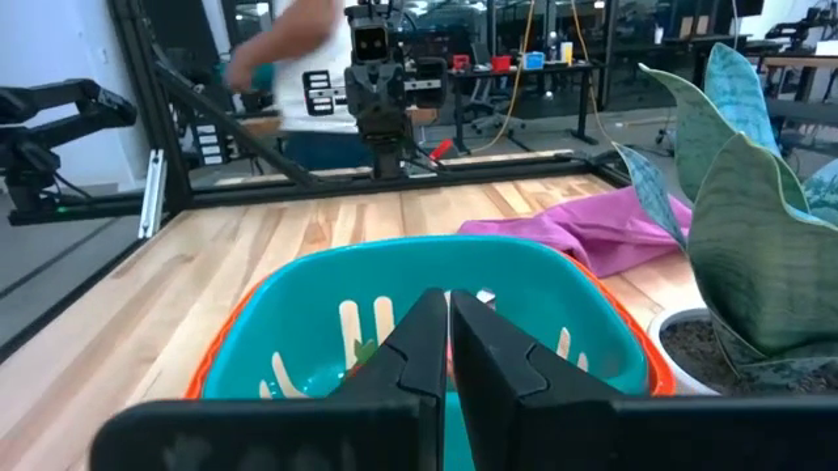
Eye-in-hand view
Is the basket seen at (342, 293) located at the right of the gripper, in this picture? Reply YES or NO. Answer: NO.
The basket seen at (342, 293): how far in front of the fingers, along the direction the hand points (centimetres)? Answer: 18.7 cm.
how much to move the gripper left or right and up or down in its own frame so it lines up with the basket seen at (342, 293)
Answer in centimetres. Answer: Left by 6.5 cm; down by 9.7 cm.
